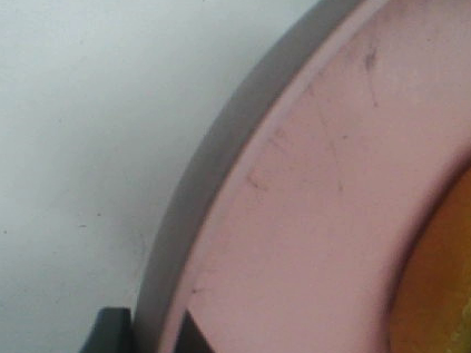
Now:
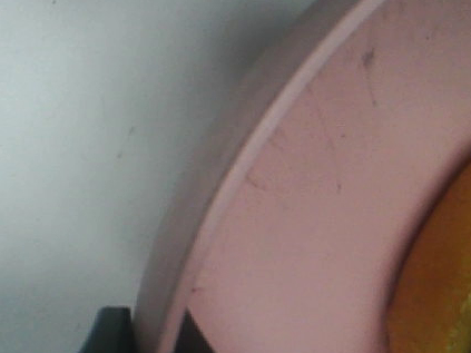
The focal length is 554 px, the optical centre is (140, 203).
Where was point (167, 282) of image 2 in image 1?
moved
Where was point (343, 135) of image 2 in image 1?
moved
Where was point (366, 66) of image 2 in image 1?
moved
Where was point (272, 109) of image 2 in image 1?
moved
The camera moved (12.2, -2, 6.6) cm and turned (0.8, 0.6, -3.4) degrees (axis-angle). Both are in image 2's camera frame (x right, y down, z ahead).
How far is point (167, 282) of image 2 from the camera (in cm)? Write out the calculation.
Match in image 1: it moved, so can't triangulate
Depth ≈ 9.1 cm
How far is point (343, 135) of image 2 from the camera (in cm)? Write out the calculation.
Match in image 1: it moved, so can't triangulate
Depth ≈ 10.9 cm
